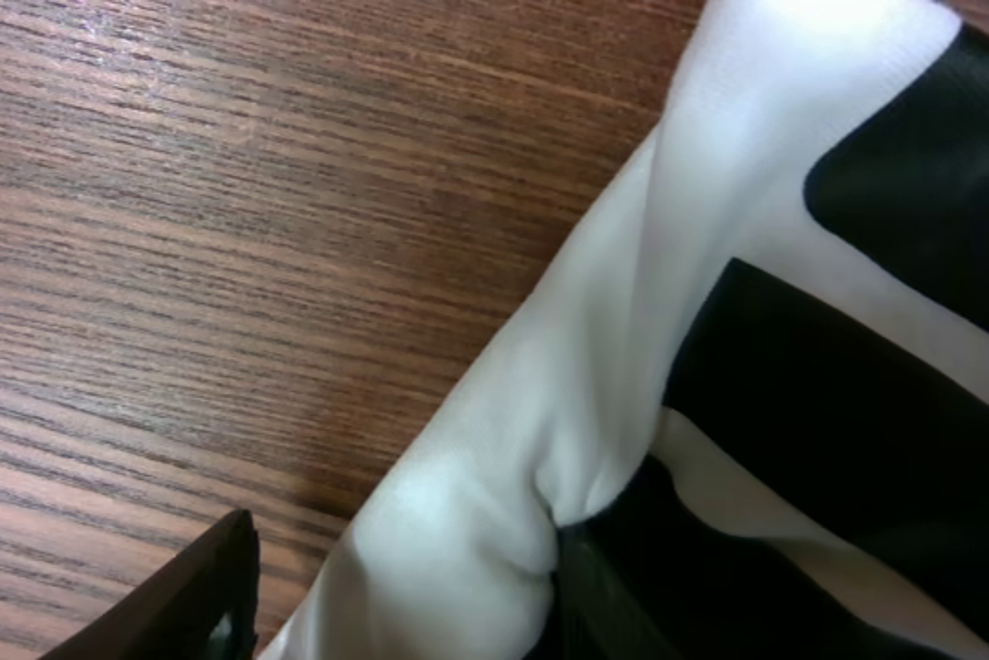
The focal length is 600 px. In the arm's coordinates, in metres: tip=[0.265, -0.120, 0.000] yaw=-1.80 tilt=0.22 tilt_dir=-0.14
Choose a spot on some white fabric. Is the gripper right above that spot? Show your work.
White fabric: pixel (522, 459)
Where the gripper would land: (406, 541)
Gap right in the image ≈ 0.017 m
Gap up in the image ≈ 0.017 m
Image right, in the arm's axes = (cos(yaw), sin(yaw)) = (cos(-1.80), sin(-1.80)) = (-0.227, -0.974)
Image up, in the arm's axes = (-sin(yaw), cos(yaw)) = (0.974, -0.227)
Move = gap right · image right + gap up · image up = 0.017 · (-0.227, -0.974) + 0.017 · (0.974, -0.227) = (0.013, -0.020) m
Target = tip + move = (0.265, -0.120) + (0.013, -0.020) = (0.278, -0.140) m
Length of the move = √(0.013² + (-0.020)²) = 0.024 m
Lined up (within 0.02 m)? 0.024 ≥ 0.02, so no
